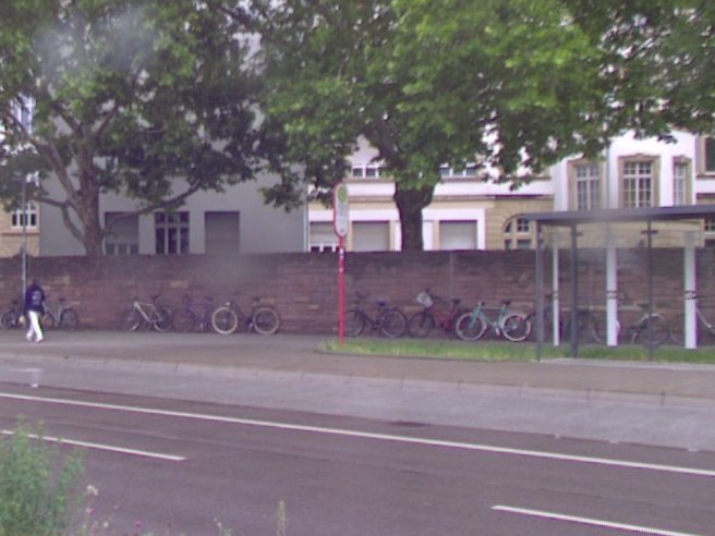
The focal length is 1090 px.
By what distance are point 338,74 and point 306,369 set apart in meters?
8.82

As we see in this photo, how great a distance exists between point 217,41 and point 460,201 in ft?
102

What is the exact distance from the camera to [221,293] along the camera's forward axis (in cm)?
3027

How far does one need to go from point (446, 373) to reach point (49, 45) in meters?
12.9

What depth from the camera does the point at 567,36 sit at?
21127 millimetres

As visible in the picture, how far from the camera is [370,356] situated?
21419 millimetres

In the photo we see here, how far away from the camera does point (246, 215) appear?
139 feet

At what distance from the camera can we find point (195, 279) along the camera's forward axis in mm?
30533

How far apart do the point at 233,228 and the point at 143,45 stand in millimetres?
19307

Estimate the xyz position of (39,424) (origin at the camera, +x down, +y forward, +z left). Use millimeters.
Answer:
(1748, 12062, 3628)

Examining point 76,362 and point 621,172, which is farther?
point 621,172

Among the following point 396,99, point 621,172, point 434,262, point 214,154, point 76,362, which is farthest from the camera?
point 621,172

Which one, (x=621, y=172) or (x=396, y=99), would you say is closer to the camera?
(x=396, y=99)

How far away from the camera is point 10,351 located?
80.9 ft

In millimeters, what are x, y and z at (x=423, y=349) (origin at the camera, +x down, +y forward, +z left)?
(1683, 23830, -1325)

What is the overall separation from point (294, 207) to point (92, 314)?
8698 millimetres

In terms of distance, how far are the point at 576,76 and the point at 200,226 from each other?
2175 centimetres

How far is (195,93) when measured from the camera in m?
31.0

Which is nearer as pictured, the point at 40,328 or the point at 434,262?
the point at 40,328

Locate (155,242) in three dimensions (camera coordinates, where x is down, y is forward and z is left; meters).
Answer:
(-0.97, 42.38, 8.02)

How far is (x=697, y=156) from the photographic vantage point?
59194 mm

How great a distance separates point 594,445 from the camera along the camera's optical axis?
11.8m

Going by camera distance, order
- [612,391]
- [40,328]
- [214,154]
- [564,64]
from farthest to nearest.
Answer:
[214,154], [40,328], [564,64], [612,391]
